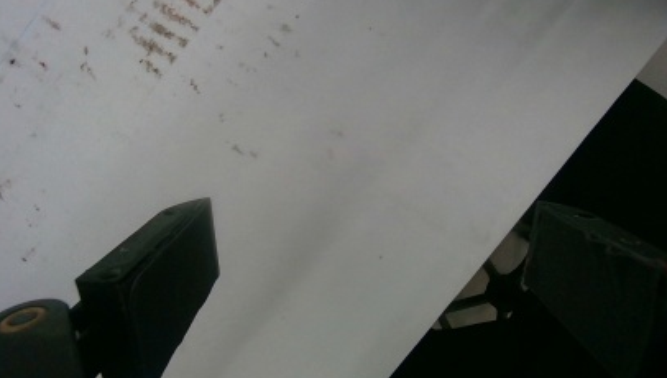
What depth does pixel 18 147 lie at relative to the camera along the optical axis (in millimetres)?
208

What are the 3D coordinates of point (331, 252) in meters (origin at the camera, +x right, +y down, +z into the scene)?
(-0.002, 0.039, 0.220)

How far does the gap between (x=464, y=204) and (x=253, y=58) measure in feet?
0.509

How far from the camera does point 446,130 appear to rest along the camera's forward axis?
218mm

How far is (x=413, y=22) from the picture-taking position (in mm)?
213

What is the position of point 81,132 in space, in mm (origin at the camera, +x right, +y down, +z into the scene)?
(-149, -33, 209)

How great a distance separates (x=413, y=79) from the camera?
21.5cm

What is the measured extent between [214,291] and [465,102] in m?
0.193

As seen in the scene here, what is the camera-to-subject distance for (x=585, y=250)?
0.072 m

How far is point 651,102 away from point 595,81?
0.117m

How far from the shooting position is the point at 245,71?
211 millimetres

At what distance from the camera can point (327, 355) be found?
225mm

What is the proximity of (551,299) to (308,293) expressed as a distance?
15.9cm

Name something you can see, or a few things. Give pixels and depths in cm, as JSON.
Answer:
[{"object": "white mat", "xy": [339, 158], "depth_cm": 21.7}]

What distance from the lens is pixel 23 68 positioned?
20.5cm
